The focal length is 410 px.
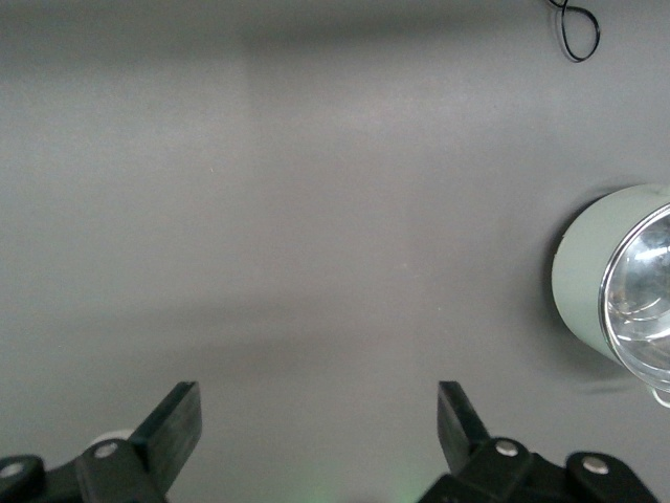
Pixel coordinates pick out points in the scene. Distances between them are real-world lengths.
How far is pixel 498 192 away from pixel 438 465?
451mm

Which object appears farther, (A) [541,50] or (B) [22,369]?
(B) [22,369]

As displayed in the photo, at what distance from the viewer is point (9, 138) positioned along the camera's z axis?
1.854 feet

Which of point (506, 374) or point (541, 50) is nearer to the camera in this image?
point (541, 50)

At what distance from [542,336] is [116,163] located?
68.2cm

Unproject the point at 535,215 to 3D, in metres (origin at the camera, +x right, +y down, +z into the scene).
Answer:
(0.287, -0.055, 0.586)

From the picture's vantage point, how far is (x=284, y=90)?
1.815 feet

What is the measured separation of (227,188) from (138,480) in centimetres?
52.2

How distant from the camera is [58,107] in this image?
21.94 inches

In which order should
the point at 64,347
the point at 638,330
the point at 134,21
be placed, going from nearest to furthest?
the point at 134,21
the point at 638,330
the point at 64,347

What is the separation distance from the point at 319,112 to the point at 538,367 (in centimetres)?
50.9

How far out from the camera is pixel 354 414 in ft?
2.121

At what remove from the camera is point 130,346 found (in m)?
0.624

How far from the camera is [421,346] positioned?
0.624 meters

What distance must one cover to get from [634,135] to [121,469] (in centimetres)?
69.7

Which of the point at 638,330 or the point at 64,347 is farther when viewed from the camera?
the point at 64,347

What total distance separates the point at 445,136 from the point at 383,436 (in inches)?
18.67

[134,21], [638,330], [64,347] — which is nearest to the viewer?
[134,21]

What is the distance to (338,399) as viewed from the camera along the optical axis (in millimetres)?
641

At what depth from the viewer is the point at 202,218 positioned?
0.586 meters

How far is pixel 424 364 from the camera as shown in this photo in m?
0.630

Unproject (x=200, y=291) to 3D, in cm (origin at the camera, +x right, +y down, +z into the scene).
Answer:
(-20.6, 5.8, 60.7)

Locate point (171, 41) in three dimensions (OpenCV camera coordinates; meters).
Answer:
(-0.224, -0.285, 0.541)
